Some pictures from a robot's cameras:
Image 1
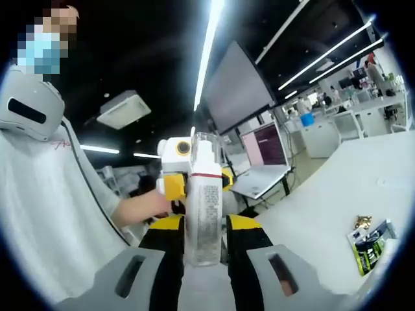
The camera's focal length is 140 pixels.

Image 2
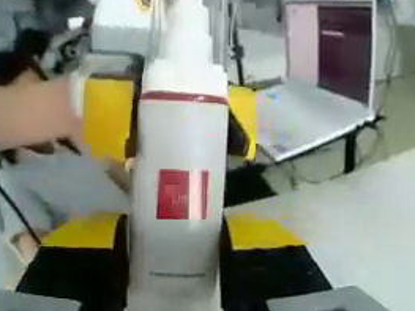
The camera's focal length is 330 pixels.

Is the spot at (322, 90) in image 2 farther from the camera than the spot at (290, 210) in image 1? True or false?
True
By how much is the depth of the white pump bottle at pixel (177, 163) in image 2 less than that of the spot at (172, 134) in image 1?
15.5 ft
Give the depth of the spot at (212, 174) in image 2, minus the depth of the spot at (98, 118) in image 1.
-6.3 ft
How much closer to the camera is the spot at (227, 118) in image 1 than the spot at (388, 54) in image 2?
7.8 ft
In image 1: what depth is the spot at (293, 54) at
8.0 ft
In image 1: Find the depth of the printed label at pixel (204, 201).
0.3 ft
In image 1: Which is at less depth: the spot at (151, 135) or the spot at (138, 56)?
The spot at (138, 56)
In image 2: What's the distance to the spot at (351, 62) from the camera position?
2.2 ft
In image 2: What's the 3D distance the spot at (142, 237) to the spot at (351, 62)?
2.3 ft
